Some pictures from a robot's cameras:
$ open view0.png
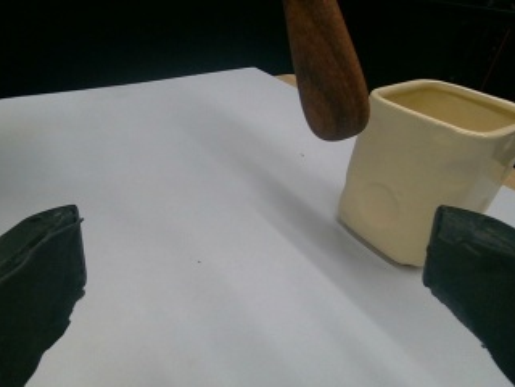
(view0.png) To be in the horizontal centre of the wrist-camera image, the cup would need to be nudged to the left.
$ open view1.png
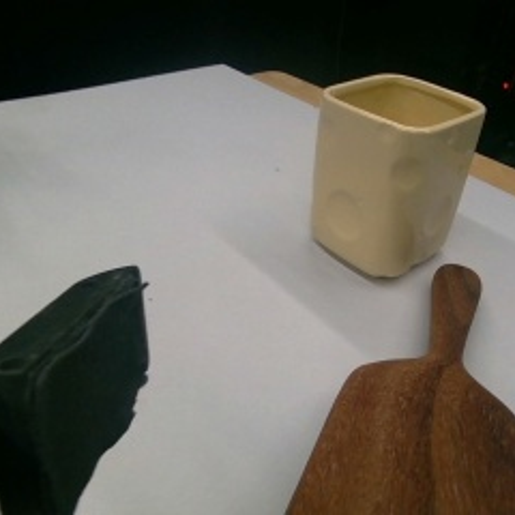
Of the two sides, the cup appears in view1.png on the right.
